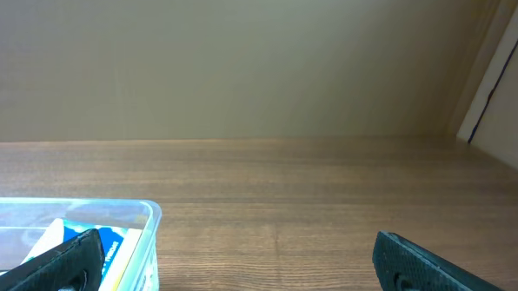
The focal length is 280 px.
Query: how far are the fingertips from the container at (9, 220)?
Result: 28.9 cm
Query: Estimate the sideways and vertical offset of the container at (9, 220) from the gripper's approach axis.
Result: left by 22.8 cm, down by 11.0 cm
